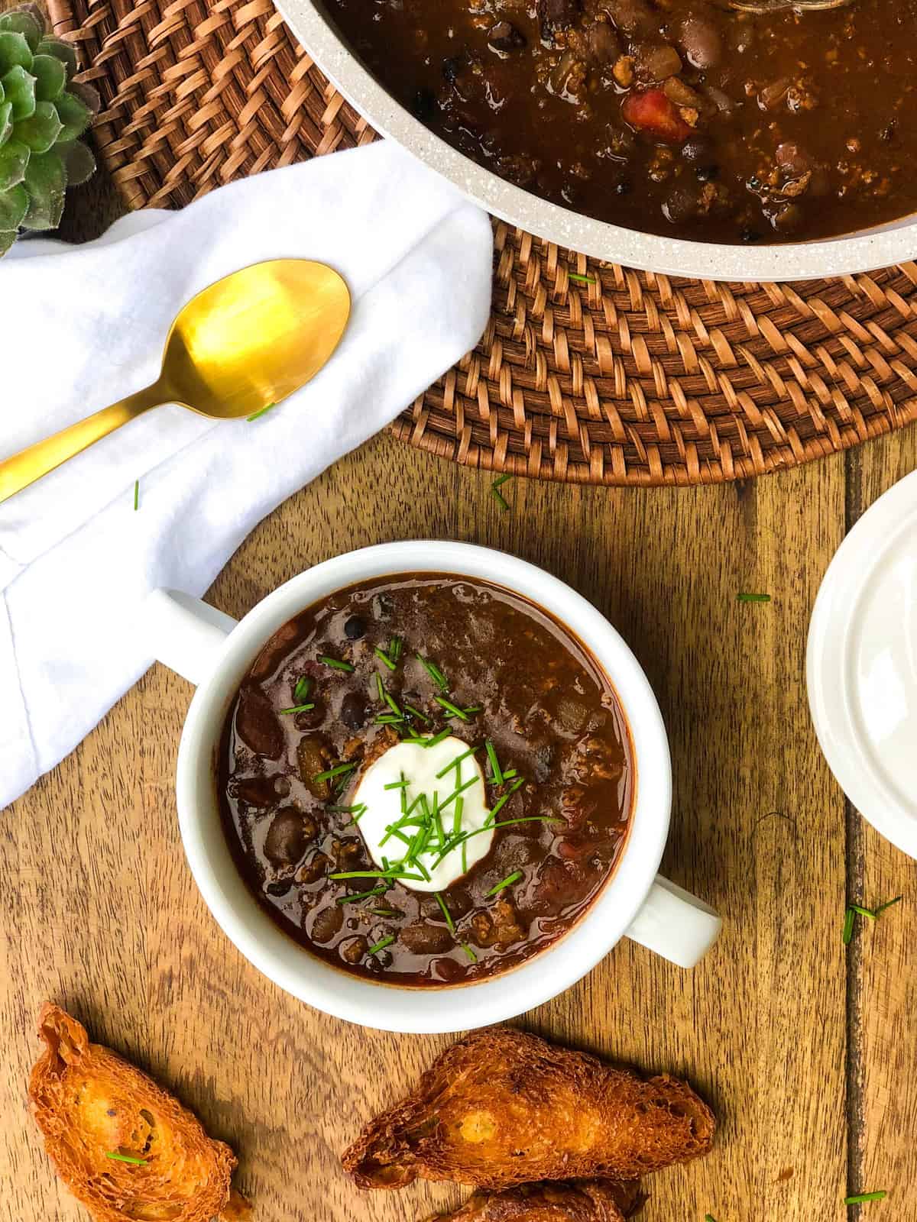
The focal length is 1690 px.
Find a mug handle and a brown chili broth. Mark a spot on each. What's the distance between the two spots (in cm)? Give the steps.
Mug handle: pixel (185, 632), depth ≈ 39.8 cm
Brown chili broth: pixel (520, 732), depth ≈ 40.9 cm
Gap in the image plane ≈ 8.3 cm
Depth gap = 40.9 - 39.8 = 1.1 cm
Straight-line distance = √(gap in the image plane² + depth gap²) = √(8.3² + 1.1²) = 8.4 cm
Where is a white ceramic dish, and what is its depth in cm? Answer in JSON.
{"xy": [354, 995], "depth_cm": 40.7}
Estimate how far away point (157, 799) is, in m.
0.44
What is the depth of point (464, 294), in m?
0.41
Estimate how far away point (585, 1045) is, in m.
0.45
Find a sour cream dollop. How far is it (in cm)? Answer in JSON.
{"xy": [411, 802], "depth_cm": 40.7}
